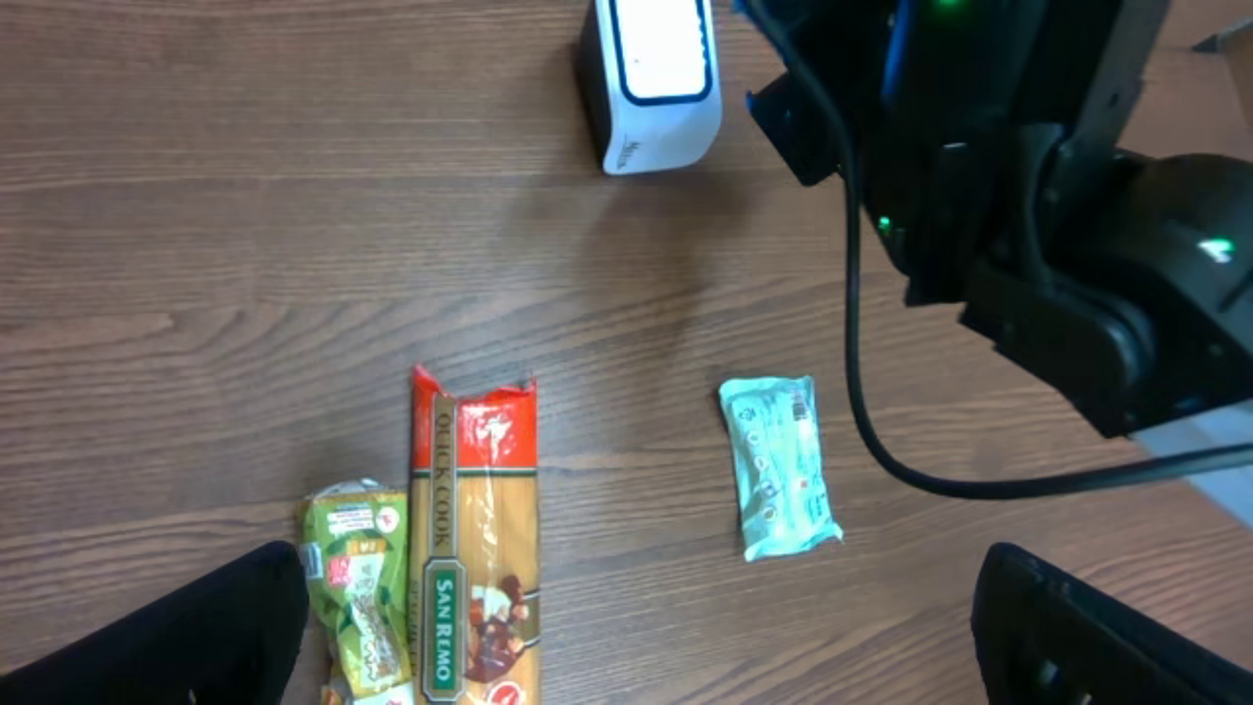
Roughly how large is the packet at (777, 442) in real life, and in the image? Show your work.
Physical size ≈ 13.3 cm
Edge pixels: (767, 378), (794, 553)
Size in the image = √((794 − 767)² + (553 − 378)²) = 177 px
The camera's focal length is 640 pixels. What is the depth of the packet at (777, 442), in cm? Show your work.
Distance from the camera = focal length × physical size / size in the image = 640 × 13.3 / 177 = 48.1 cm
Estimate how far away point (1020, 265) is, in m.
0.211
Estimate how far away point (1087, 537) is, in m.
0.573
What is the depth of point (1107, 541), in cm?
57.9
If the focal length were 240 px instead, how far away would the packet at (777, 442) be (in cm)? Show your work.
Distance from the camera = focal length × physical size / size in the image = 240 × 13.3 / 177 = 18.0 cm
